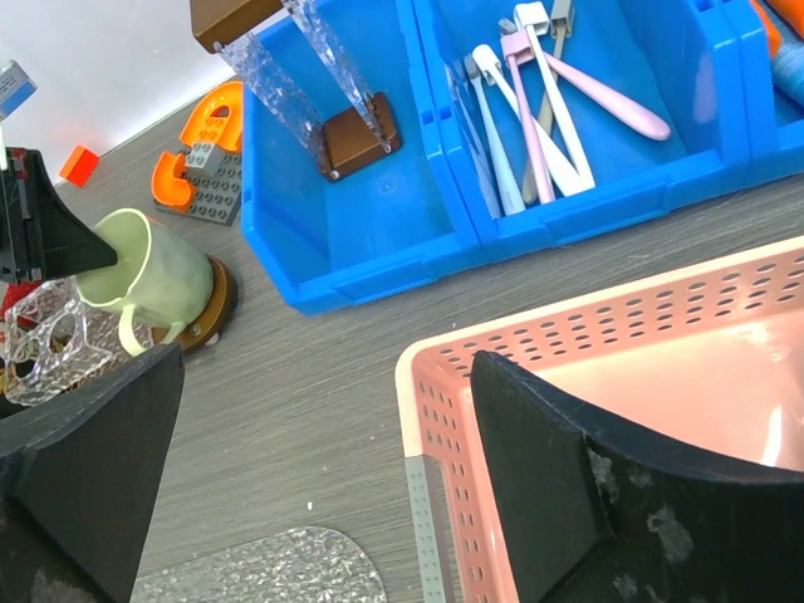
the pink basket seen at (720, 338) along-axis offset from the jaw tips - 10.3cm.
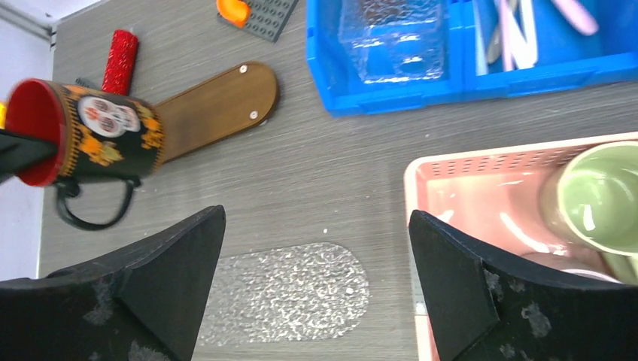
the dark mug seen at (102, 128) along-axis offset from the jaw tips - 16.7cm.
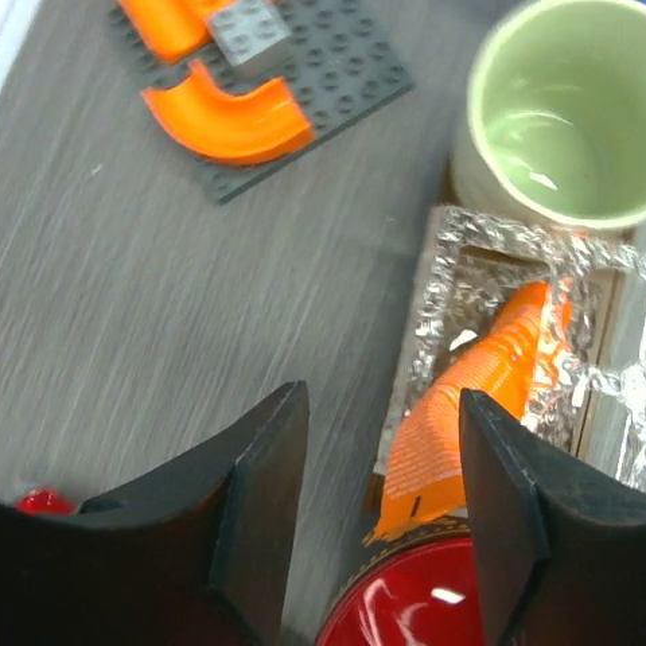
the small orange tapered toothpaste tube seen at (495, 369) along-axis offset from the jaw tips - 3.5cm.
